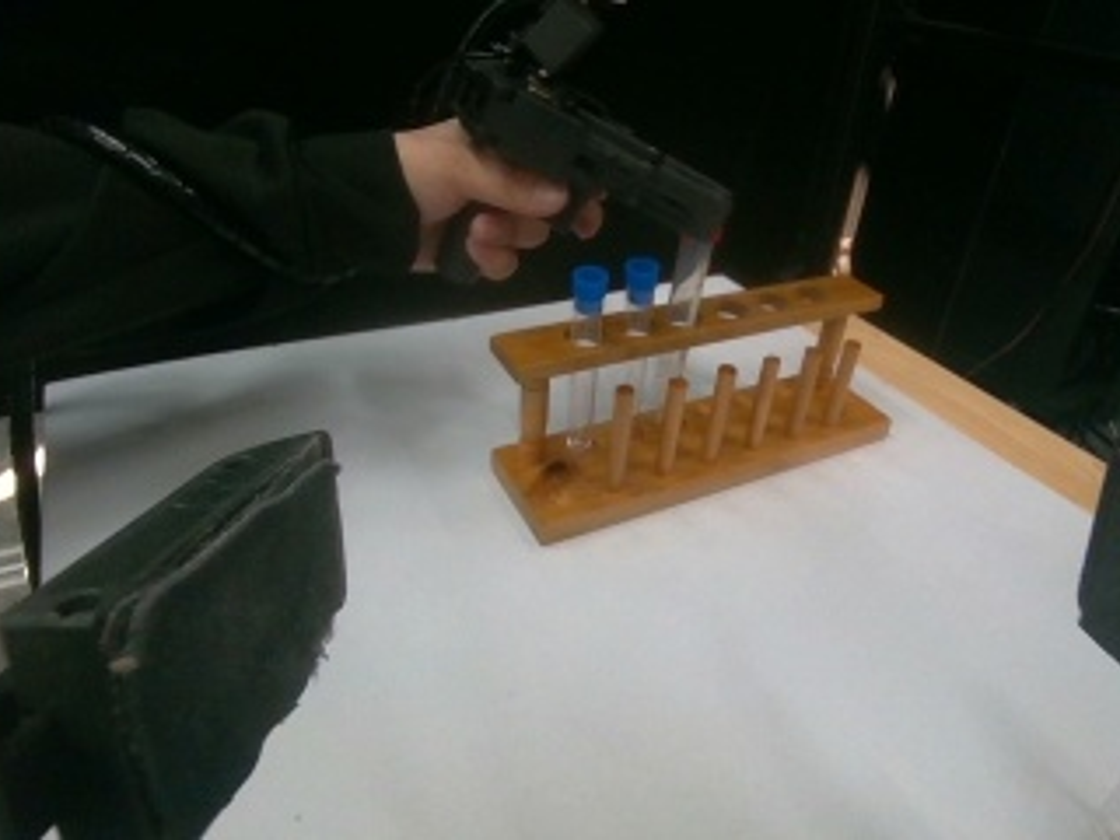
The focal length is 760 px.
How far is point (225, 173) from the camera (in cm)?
33.6
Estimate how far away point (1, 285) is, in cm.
30.7
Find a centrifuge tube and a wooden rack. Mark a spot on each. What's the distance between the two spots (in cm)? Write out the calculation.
Centrifuge tube: pixel (589, 274), depth ≈ 36.0 cm
Wooden rack: pixel (701, 446), depth ≈ 41.7 cm
Offset in the image plane ≈ 10.1 cm
Depth offset = 41.7 - 36.0 = 5.7 cm
Total distance = √(offset in the image plane² + depth offset²) = √(10.1² + 5.7²) = 11.6 cm
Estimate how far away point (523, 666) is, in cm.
31.4
